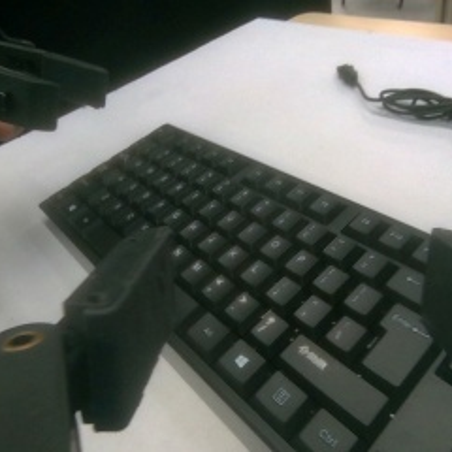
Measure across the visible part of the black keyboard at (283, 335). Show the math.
Actual size ≈ 12.3 cm
Endpoints: (220, 397), (401, 224)
Apparent size = √((401 − 220)² + (397 − 224)²) = 250 px
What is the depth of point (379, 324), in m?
0.176
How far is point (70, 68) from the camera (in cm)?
24.3
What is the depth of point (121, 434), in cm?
18.5
